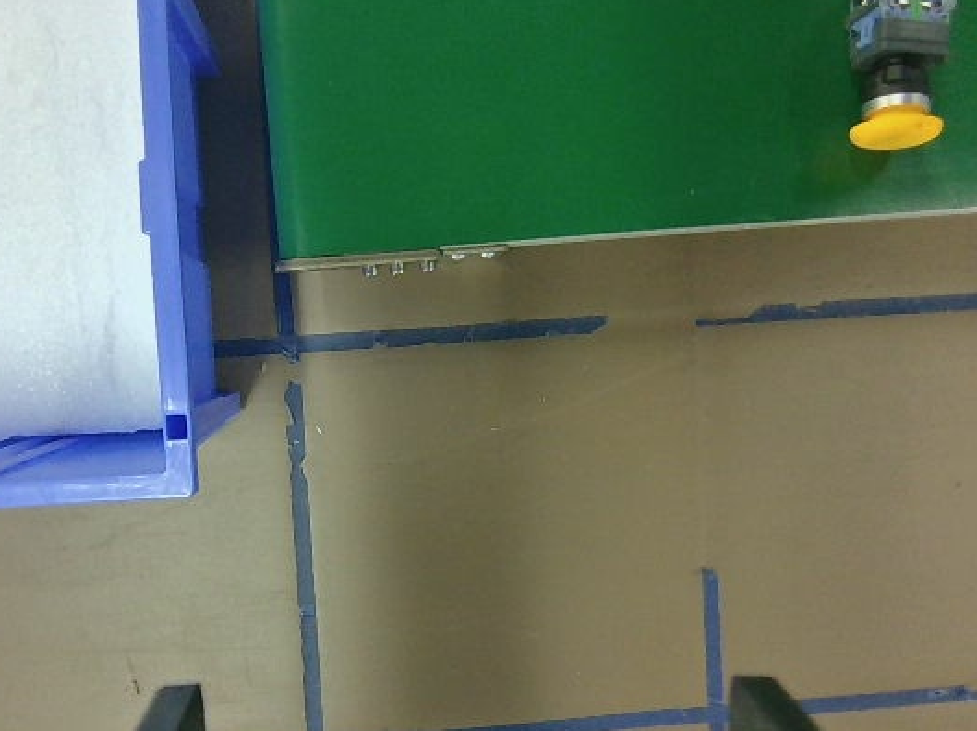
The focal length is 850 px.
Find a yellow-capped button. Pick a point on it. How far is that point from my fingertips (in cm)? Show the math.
Where the fingertips would meet: at (459, 701), depth ≈ 16.0 cm
Yellow-capped button: at (894, 128), depth ≈ 40.7 cm
Ahead = object depth - fingertip depth = 40.7 - 16.0 = 24.7 cm
Right of the fingertips ≈ 22.6 cm
Down from the fingertips ≈ -18.4 cm
Distance = √(ahead² + right² + down²) = √(24.7² + 22.6² + (-18.4)²) = 38.2 cm
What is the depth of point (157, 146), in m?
0.353
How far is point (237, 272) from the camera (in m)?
0.485
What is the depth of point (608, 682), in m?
0.509
